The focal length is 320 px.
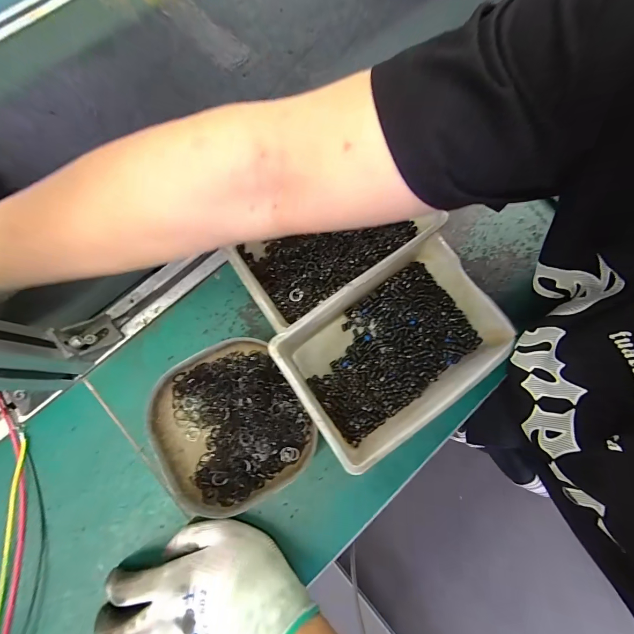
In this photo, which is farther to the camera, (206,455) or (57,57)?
(57,57)

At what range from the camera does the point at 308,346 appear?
341 millimetres

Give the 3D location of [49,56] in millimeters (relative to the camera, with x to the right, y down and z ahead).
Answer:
(-366, -357, 443)

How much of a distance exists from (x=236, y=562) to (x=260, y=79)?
0.541 m

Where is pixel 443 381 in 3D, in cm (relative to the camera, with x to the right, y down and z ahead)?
(12.7, 6.4, 32.5)

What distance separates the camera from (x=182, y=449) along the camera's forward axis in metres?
0.320

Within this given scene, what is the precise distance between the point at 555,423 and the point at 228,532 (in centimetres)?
29.1

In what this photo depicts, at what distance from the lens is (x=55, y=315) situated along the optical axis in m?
0.369

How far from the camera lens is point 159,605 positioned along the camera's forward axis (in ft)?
0.857

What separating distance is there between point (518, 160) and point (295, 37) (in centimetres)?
43.9

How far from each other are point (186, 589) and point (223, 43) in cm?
62.5

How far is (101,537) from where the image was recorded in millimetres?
307

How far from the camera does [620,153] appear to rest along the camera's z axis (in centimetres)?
15.1

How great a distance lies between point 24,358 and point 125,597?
0.689 ft

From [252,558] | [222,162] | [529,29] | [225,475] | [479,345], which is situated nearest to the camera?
[529,29]

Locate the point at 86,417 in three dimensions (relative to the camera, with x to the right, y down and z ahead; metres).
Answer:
(-0.236, 0.102, 0.331)

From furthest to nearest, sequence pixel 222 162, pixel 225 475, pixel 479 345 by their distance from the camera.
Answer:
pixel 479 345 → pixel 225 475 → pixel 222 162

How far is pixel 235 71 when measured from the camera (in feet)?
1.417

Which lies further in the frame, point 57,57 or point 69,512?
point 57,57

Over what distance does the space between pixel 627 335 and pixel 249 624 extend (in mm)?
340

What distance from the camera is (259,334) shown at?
0.351m

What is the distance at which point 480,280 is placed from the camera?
36.7cm
